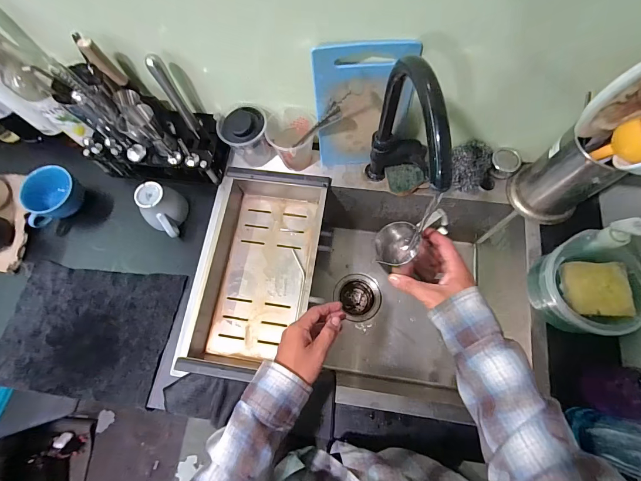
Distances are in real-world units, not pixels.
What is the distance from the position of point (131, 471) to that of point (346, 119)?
1604mm

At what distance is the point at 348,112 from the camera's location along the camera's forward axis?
0.549 meters

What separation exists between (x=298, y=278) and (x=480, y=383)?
35.0 centimetres

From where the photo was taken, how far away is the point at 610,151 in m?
0.447

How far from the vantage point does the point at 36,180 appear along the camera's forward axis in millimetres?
625

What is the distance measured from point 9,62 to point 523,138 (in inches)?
32.92

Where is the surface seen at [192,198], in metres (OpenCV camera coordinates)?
(-0.255, -0.084, 0.660)

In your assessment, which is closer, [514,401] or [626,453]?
[514,401]

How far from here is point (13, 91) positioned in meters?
0.541

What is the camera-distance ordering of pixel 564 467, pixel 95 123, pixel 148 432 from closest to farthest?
pixel 564 467, pixel 95 123, pixel 148 432

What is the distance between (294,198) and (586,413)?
60.2 cm

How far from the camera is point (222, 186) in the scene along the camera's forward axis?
0.653 m

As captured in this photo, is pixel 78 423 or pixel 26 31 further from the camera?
pixel 78 423

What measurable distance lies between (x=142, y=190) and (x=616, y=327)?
76.7 centimetres

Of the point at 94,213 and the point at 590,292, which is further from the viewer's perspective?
the point at 94,213

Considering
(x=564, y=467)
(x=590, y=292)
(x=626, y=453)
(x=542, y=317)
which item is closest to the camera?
(x=564, y=467)

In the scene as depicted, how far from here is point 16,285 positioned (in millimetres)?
610

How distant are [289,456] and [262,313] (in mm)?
247

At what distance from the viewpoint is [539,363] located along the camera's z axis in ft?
1.714

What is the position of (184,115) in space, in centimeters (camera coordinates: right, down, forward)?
(-24.3, -22.3, 59.0)

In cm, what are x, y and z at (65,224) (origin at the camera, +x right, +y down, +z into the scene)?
(-50.5, -3.1, 65.5)

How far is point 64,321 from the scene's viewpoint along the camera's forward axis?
589 millimetres

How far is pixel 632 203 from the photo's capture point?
52.1 cm
